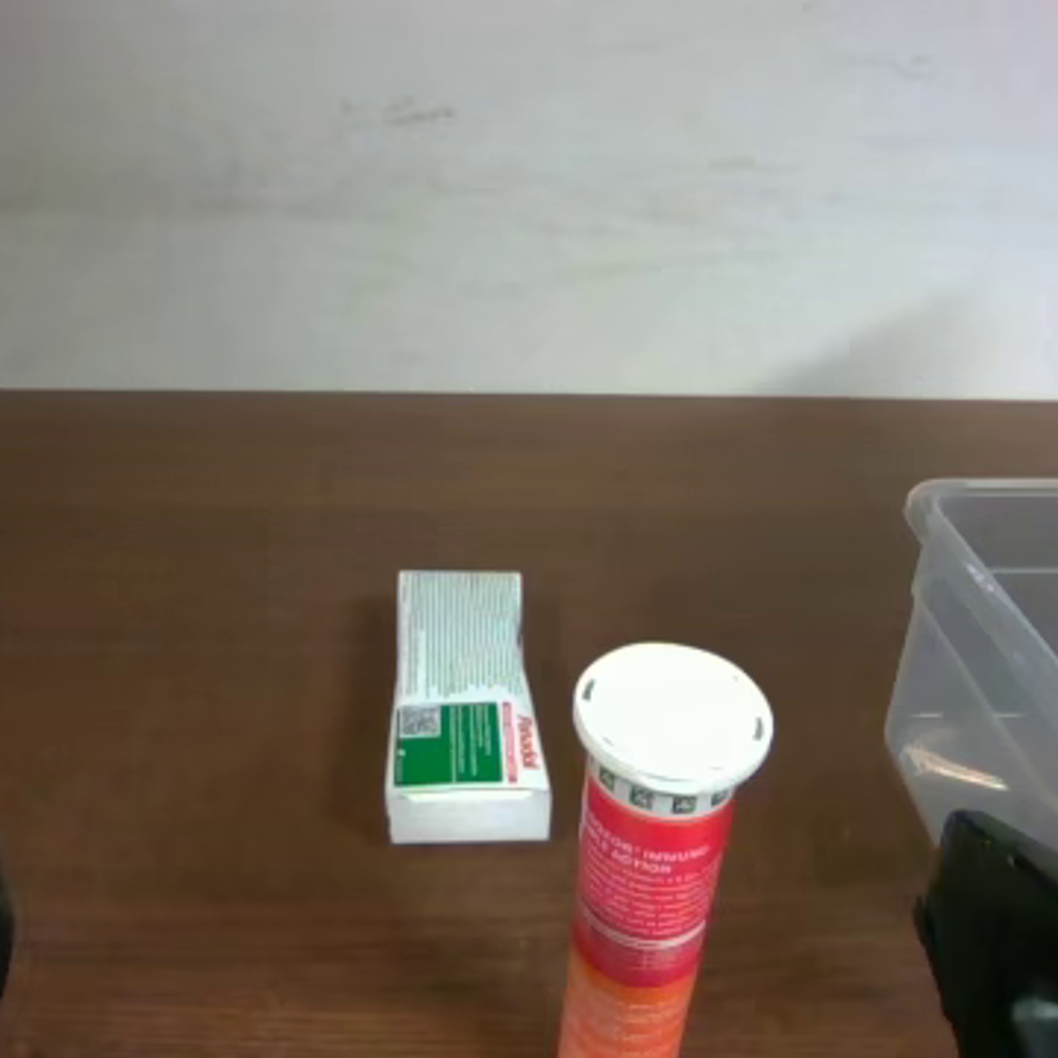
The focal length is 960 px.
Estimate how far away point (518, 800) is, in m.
0.297
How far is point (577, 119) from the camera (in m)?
0.541
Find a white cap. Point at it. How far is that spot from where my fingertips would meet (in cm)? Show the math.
Where the fingertips would meet: pixel (465, 868), depth ≈ 9.5 cm
White cap: pixel (671, 709), depth ≈ 16.3 cm
Forward = object depth - fingertip depth = 16.3 - 9.5 = 6.8 cm
Right of the fingertips ≈ 3.4 cm
Down from the fingertips ≈ -0.3 cm
Straight-line distance = √(forward² + right² + down²) = √(6.8² + 3.4² + (-0.3)²) = 7.6 cm
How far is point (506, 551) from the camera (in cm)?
46.2
